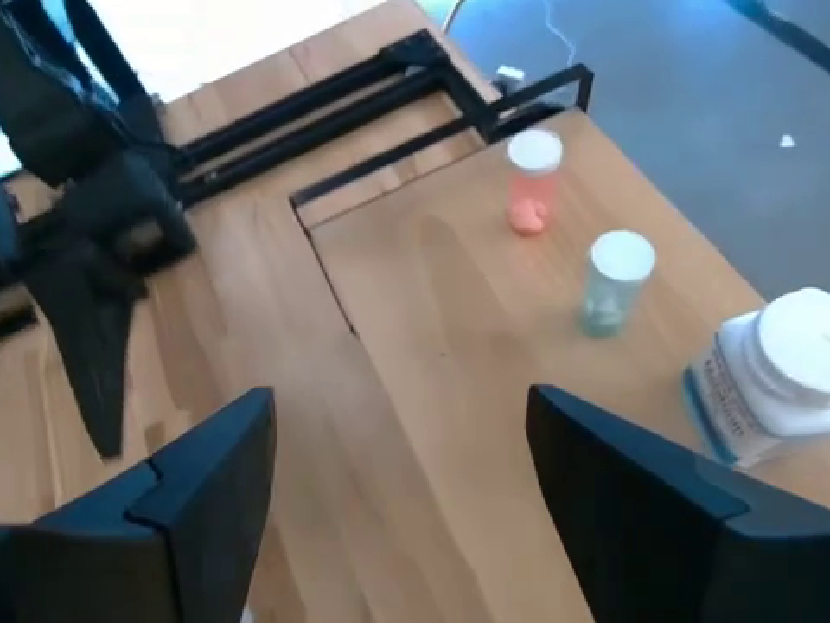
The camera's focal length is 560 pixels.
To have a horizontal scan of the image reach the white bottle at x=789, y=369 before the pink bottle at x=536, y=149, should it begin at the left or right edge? right
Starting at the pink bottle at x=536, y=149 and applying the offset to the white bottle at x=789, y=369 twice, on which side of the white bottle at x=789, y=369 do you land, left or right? right
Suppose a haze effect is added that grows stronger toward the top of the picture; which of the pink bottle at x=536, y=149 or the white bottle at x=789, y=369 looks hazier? the pink bottle
